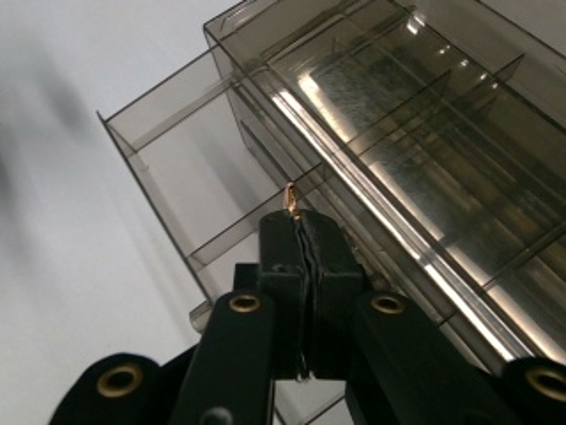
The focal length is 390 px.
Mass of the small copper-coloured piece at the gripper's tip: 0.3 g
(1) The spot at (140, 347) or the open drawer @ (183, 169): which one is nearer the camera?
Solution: the spot at (140, 347)
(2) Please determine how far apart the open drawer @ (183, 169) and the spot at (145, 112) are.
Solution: 3.8 inches
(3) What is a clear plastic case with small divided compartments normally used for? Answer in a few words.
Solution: Storing and sorting small items
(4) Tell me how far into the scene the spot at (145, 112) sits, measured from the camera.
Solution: 6.8 inches
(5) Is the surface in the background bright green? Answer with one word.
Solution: No
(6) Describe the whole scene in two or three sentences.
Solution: A black gripper reaches up from the bottom of the view, holding a small, shiny copper-coloured piece at its tip. Beyond it is a smoky, see-through plastic case with divided compartments, with one section sticking out to the left. Everything is set against a plain, pale surface.
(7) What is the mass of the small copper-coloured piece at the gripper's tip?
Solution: The small copper-coloured piece has a mass of 0.3 g.
